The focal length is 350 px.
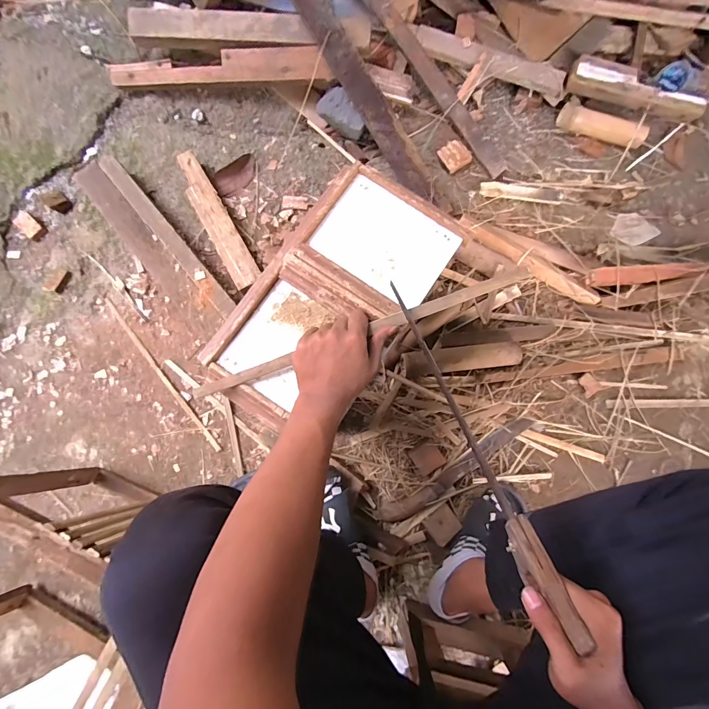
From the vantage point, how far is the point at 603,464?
2.355 ft

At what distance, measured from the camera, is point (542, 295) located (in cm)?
75.7

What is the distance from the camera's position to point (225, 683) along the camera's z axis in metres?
0.182

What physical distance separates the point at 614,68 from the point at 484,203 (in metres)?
0.374

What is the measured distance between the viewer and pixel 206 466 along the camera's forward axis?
0.725 metres

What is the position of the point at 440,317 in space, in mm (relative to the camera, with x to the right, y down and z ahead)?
(180, -77, 732)

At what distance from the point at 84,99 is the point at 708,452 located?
162.7 cm

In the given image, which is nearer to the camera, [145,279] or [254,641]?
[254,641]

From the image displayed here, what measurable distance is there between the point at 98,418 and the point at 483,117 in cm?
108.2

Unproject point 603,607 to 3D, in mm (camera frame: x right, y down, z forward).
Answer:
(221, 225, 308)

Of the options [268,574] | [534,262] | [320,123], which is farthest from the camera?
[320,123]

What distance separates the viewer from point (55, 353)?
77.8 cm

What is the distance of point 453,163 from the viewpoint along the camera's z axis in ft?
2.584

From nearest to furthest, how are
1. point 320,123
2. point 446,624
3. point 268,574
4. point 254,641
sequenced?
point 254,641, point 268,574, point 446,624, point 320,123

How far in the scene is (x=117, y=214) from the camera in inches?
30.97

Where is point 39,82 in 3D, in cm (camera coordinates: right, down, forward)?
(-79.4, -68.4, 90.6)

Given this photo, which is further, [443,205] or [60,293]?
[60,293]

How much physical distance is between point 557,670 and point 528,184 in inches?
32.61

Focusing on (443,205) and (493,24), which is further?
(493,24)

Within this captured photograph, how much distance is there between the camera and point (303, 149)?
0.830m

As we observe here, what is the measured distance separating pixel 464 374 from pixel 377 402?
0.196 metres

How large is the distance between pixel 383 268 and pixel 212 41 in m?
0.767

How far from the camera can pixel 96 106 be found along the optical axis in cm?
88.0
